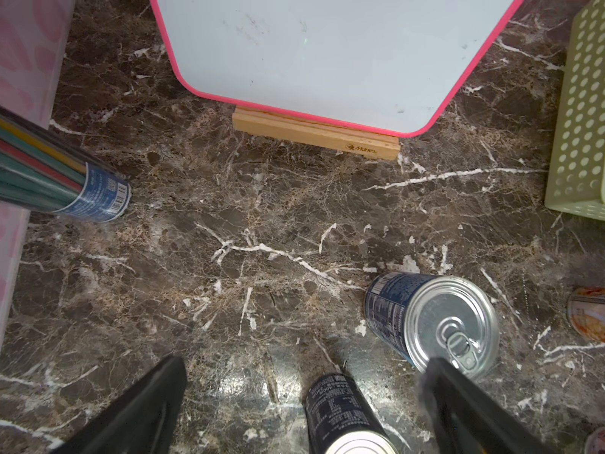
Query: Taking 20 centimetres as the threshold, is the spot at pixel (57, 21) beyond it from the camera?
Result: yes
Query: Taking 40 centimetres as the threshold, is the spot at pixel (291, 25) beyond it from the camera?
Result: no
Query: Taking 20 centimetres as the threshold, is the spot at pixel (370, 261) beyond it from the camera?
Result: yes
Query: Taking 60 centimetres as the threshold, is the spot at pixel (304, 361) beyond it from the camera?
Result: no
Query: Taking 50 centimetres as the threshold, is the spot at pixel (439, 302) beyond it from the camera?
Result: no
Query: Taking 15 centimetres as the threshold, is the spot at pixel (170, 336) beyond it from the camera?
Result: yes
